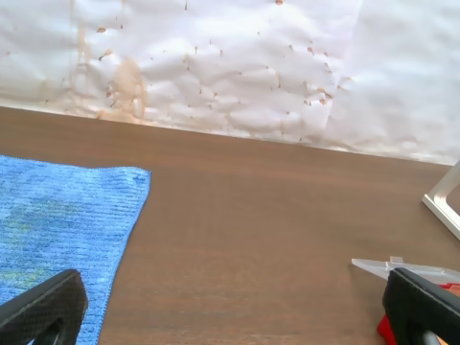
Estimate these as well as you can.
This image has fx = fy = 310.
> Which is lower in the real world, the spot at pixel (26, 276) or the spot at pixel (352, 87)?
the spot at pixel (26, 276)
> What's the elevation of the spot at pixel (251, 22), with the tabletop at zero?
8.2 inches
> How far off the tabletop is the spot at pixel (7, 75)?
2.3 inches
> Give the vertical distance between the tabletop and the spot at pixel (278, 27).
8.2 inches
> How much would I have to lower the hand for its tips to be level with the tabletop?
6.7 inches
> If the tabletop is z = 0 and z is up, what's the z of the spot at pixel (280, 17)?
8.8 inches
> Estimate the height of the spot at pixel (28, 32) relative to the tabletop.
5.3 inches
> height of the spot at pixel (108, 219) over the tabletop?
0.0 inches
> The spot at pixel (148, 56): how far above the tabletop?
5.0 inches
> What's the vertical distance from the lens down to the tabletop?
9.8 inches
